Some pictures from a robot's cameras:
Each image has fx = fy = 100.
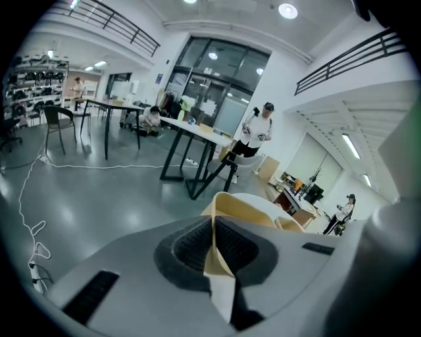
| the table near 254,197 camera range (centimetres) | 40 |
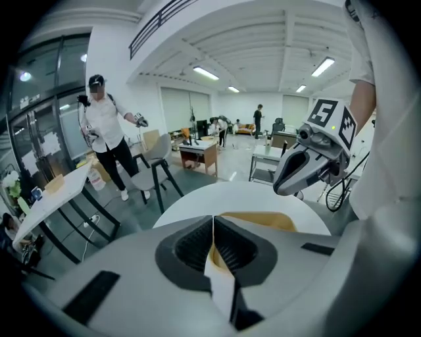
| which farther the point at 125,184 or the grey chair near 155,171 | point at 125,184 |
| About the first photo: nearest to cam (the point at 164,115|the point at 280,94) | point at 280,94 |
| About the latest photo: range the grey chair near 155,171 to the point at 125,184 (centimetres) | 151 |
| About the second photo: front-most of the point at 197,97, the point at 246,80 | point at 246,80 |
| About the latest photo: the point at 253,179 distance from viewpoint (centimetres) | 154 |
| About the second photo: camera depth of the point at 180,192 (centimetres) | 106 |
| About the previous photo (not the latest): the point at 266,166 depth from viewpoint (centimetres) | 344 |
